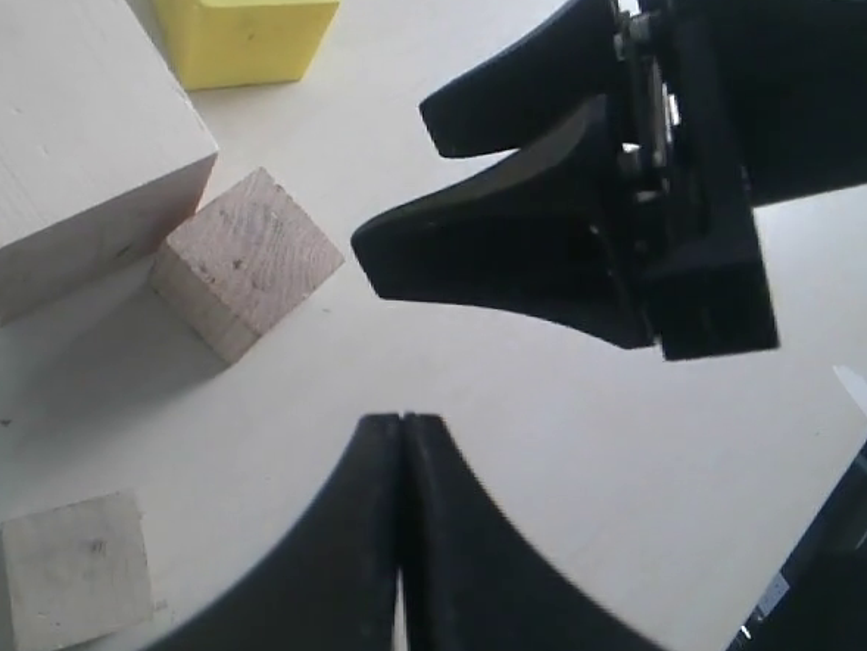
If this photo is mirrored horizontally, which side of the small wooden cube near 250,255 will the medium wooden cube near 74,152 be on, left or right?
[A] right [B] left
[A]
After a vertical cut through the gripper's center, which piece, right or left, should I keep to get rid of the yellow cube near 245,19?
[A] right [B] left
[A]
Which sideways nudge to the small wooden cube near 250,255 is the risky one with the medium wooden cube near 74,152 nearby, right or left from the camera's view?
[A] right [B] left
[B]
